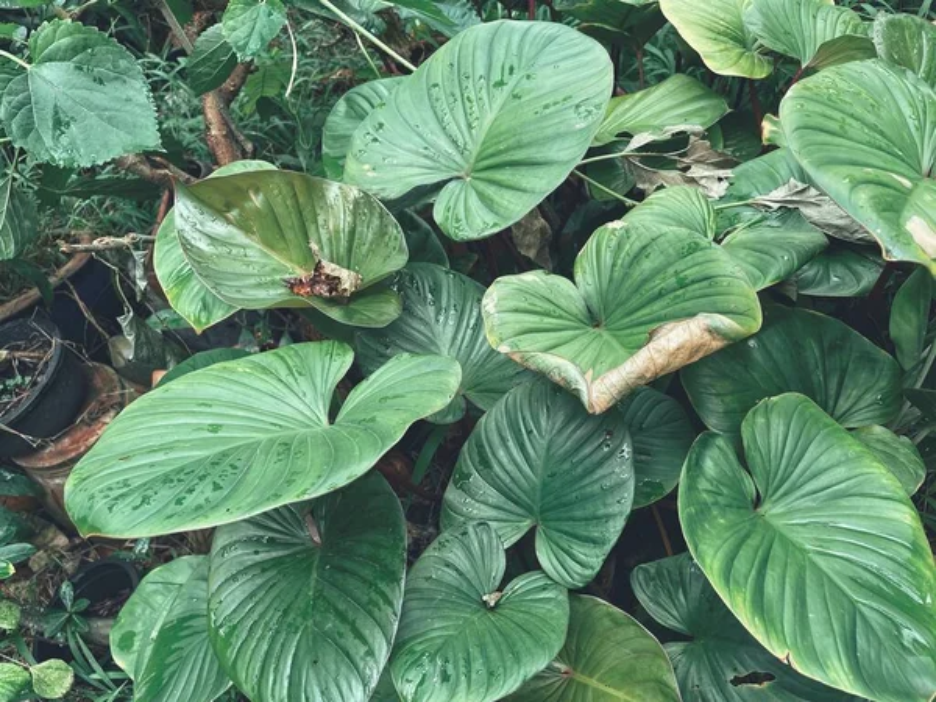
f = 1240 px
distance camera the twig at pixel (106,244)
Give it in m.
Somewhere near 1.153 meters.
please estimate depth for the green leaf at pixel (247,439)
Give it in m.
0.853 meters from the camera.
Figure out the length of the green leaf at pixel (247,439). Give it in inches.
Around 11.1 inches, longest side.
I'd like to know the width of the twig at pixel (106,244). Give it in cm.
It's about 1.2 centimeters across.
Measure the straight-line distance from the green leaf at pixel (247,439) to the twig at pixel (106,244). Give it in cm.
Straight line: 38.6 centimeters.
